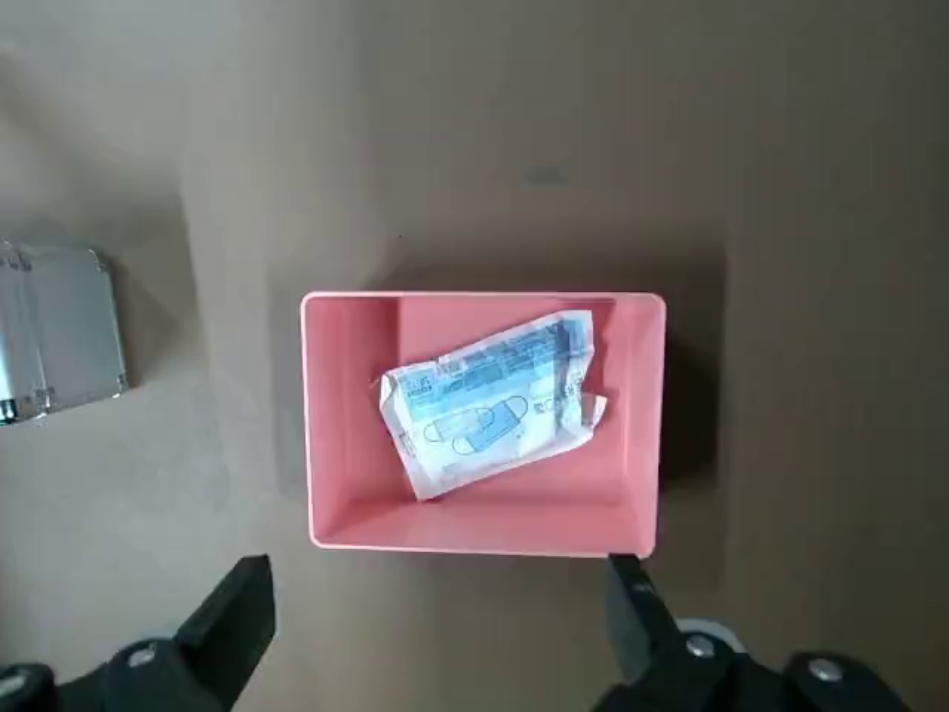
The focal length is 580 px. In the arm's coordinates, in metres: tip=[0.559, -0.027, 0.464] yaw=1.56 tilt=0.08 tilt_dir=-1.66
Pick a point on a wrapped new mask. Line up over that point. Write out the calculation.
Wrapped new mask: pixel (496, 402)
Where the gripper would land: (504, 365)
Error right in the image ~ -0.009 m
Error up in the image ~ -0.038 m
Image right, in the arm's axes = (cos(yaw), sin(yaw)) = (cos(1.56), sin(1.56)) = (0.011, 1.000)
Image up, in the arm's axes = (-sin(yaw), cos(yaw)) = (-1.000, 0.011)
Move = error right * image right + error up * image up = -0.009 * (0.011, 1.000) + (-0.038) * (-1.000, 0.011) = (0.038, -0.009) m
Target = tip + move = (0.559, -0.027) + (0.038, -0.009) = (0.597, -0.036) m
Distance to move = sqrt(0.038**2 + (-0.009)**2) = 0.039 m
Already lined up (within 0.02 m)? 0.039 >= 0.02, so no
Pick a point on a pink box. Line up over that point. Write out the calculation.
Pink box: pixel (481, 543)
Where the gripper would land: (504, 365)
Error right in the image ~ -0.020 m
Error up in the image ~ -0.161 m
Image right, in the arm's axes = (cos(yaw), sin(yaw)) = (cos(1.56), sin(1.56)) = (0.011, 1.000)
Image up, in the arm's axes = (-sin(yaw), cos(yaw)) = (-1.000, 0.011)
Move = error right * image right + error up * image up = -0.020 * (0.011, 1.000) + (-0.161) * (-1.000, 0.011) = (0.161, -0.022) m
Target = tip + move = (0.559, -0.027) + (0.161, -0.022) = (0.720, -0.049) m
Distance to move = sqrt(0.161**2 + (-0.022)**2) = 0.162 m
Already lined up (within 0.02 m)? 0.162 >= 0.02, so no
